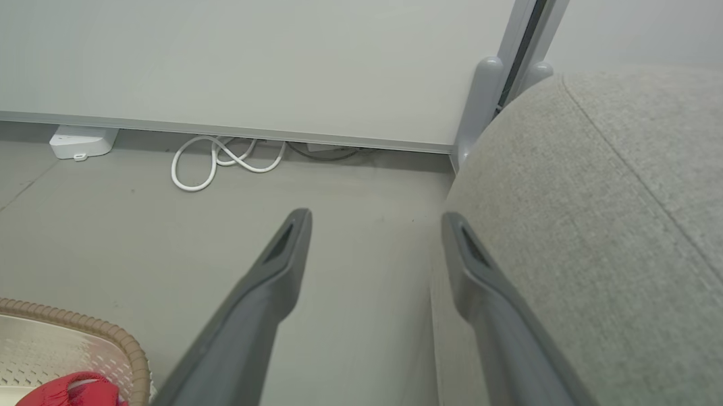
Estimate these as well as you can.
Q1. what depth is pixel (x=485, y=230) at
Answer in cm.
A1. 20.6

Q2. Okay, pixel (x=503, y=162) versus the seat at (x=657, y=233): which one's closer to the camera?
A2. seat at (x=657, y=233)

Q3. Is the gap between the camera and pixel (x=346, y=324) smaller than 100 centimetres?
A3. yes

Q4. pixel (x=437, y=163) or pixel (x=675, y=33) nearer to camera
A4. pixel (x=675, y=33)

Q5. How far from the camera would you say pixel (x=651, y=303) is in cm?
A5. 10.2

